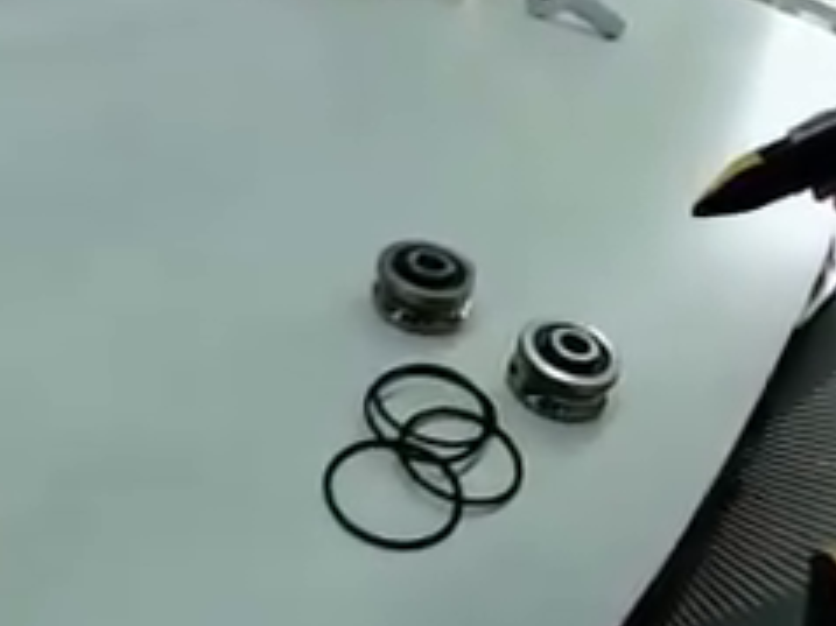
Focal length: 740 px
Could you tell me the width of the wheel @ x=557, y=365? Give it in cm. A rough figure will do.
4 centimetres

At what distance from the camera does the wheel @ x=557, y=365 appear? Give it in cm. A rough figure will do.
26 centimetres

